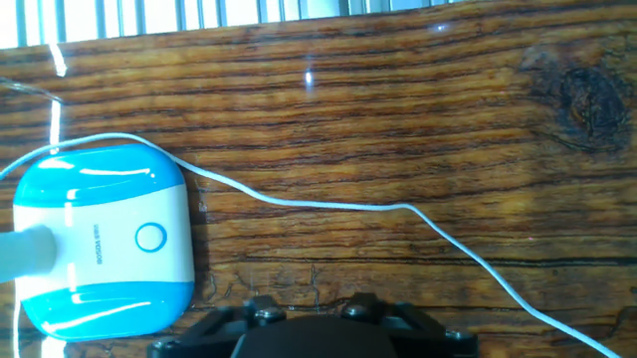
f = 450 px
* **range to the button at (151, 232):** 39.3 cm
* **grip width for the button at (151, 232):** 2.5 cm
